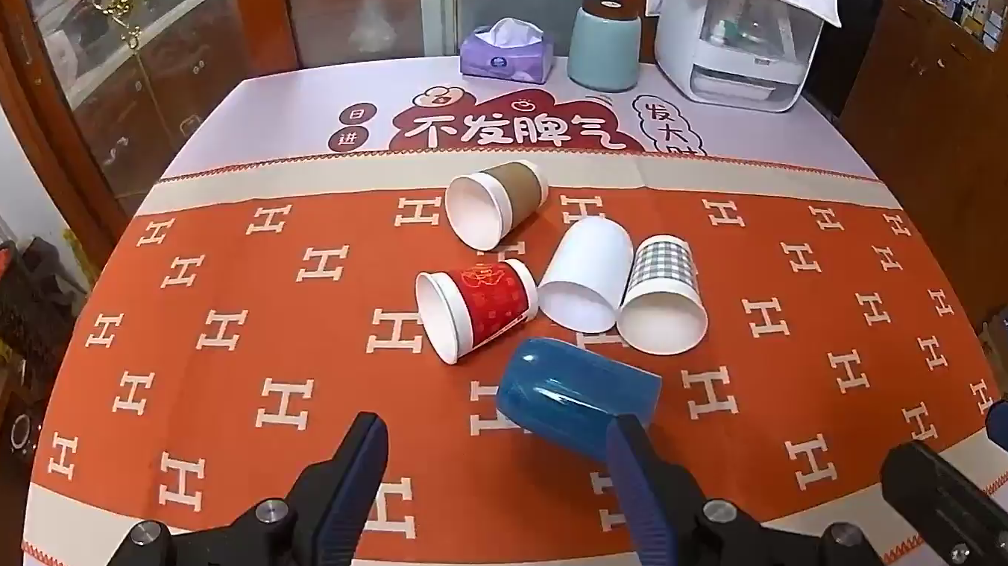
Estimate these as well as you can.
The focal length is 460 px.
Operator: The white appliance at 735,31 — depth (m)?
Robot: 0.562 m
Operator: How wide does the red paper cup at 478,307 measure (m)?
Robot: 0.059 m
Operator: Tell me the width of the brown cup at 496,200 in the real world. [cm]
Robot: 6.7 cm
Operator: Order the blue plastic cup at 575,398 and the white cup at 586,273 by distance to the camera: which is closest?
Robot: the blue plastic cup
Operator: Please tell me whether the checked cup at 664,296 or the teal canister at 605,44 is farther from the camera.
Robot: the teal canister
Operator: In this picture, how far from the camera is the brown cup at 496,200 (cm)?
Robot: 39.4 cm
